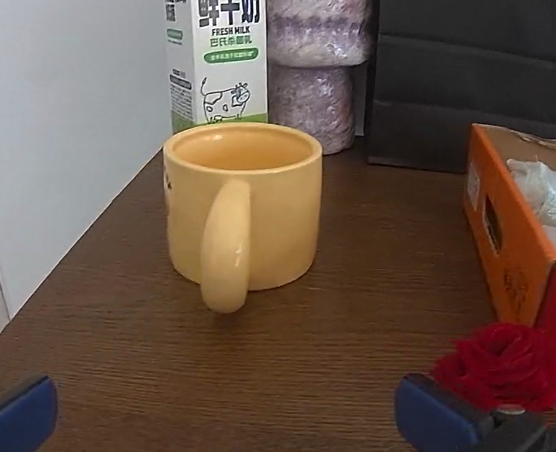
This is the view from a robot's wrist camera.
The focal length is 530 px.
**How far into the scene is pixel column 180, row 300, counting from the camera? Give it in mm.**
304 mm.

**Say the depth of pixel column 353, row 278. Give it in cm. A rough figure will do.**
33 cm.

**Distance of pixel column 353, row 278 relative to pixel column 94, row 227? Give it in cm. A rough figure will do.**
19 cm.

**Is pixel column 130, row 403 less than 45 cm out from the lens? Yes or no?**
Yes.

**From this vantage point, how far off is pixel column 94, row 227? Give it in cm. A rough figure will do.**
38 cm.

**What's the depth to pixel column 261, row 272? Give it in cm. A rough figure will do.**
31 cm.

